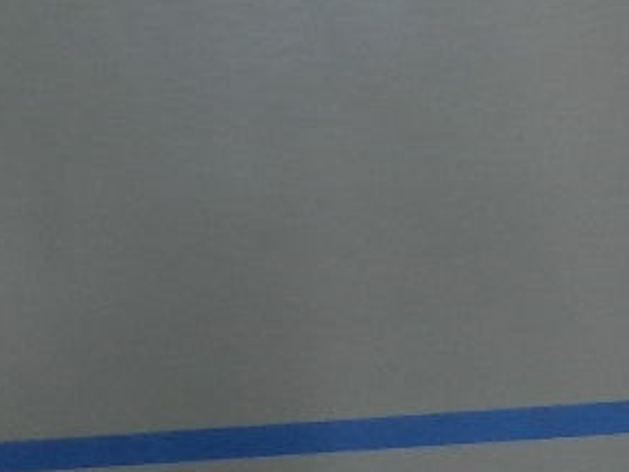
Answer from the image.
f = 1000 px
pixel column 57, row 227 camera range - 329 millimetres
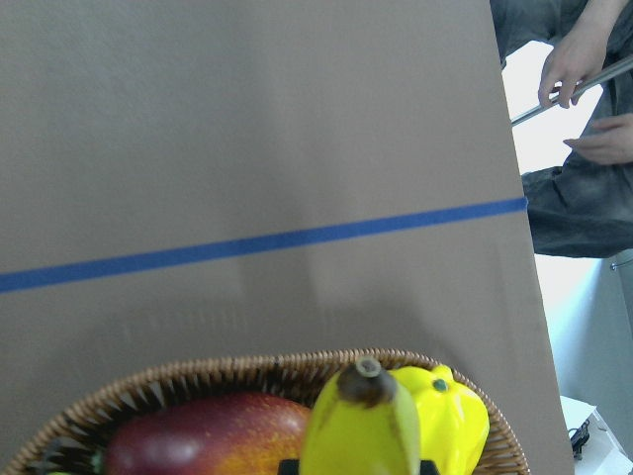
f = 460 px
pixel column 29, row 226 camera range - 238 millimetres
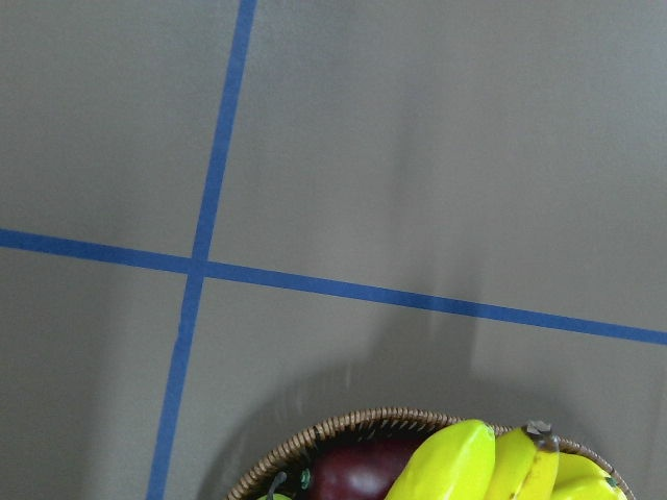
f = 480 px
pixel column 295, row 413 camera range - 290 millimetres
